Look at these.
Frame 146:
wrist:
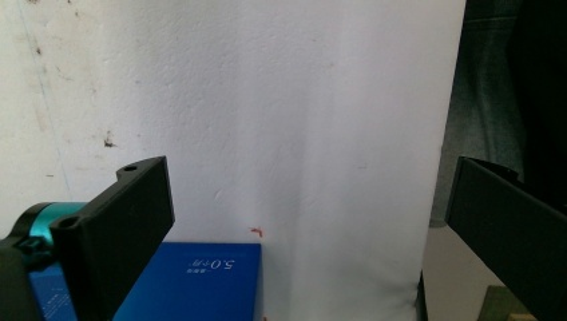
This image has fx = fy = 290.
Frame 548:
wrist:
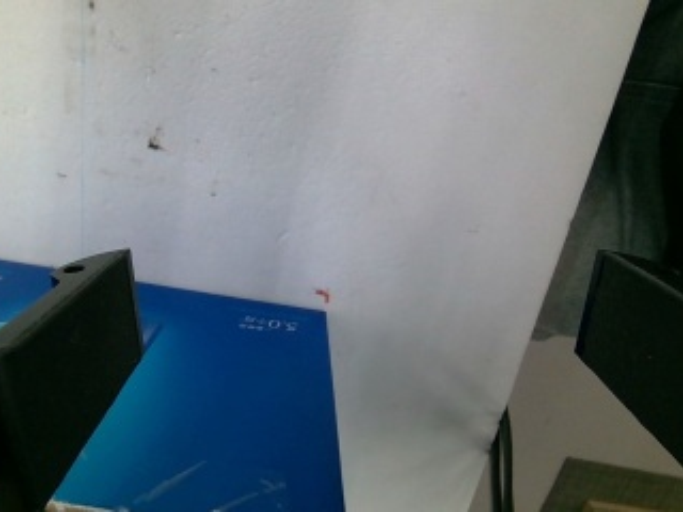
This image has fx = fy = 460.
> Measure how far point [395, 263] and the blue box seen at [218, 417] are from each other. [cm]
15.0
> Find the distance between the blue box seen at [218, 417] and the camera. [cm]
18.5
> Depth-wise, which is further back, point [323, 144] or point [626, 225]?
point [626, 225]
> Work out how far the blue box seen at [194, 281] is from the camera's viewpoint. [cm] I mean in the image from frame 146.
20.2
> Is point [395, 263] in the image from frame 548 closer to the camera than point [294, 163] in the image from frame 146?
No.
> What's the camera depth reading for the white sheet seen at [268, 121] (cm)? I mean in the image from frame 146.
21.7
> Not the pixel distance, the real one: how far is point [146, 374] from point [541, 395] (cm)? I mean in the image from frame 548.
108.4
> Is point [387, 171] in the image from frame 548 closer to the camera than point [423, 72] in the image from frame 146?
No.
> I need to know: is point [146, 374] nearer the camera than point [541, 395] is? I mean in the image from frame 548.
Yes.
